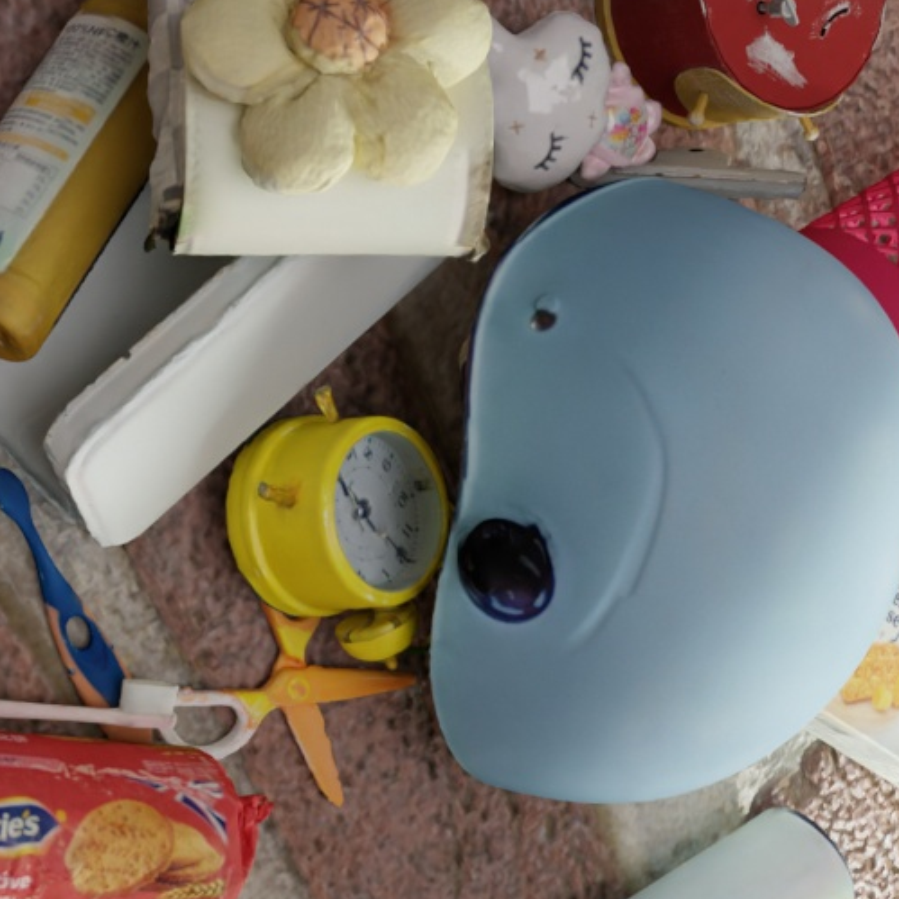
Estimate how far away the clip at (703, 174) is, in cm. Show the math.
Edges: (577, 174), (805, 190)
Physical size ≈ 10.2 cm
Apparent size = sqrt((805 - 577)^2 + (190 - 174)^2) = 229 px
Focal length ≈ 1650 px
Depth = focal length * physical size / apparent size = 1650 * 10.2 / 229 = 73.5 cm
